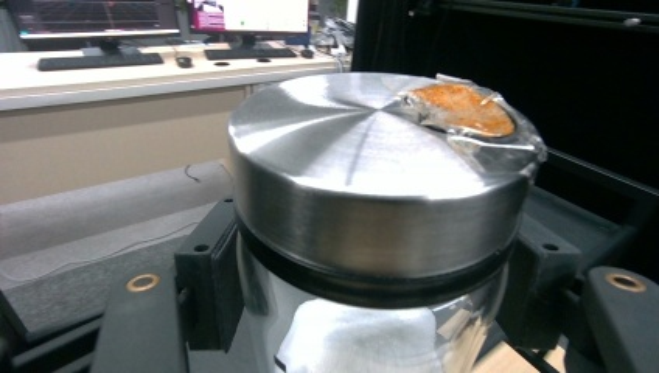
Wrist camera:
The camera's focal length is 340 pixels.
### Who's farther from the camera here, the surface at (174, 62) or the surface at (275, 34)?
surface at (275, 34)

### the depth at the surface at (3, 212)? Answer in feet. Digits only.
5.6

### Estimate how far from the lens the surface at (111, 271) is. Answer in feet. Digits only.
4.7

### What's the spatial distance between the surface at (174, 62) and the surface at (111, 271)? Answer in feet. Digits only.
3.1

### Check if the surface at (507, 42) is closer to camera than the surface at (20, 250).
yes

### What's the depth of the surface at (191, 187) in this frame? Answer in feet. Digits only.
6.6

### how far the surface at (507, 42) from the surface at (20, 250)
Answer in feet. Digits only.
7.0

